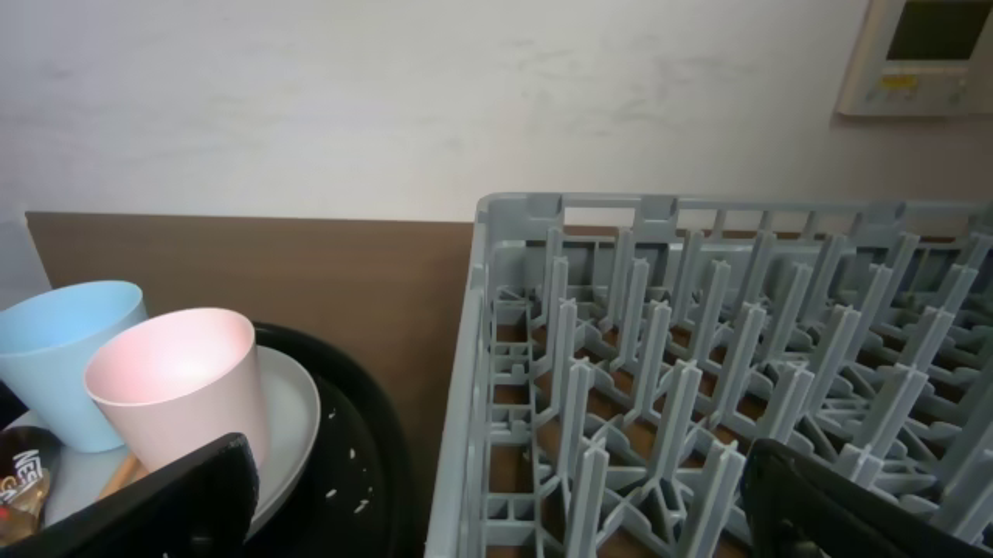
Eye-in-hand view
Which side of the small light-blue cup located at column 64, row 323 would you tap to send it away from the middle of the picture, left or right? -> Right
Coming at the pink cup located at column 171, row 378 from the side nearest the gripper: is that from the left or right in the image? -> Right
